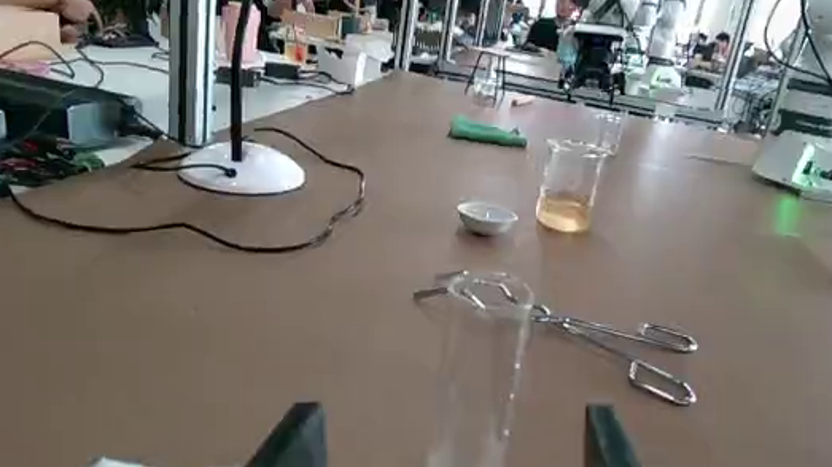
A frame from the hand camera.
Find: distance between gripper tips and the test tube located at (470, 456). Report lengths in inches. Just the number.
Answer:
0.9
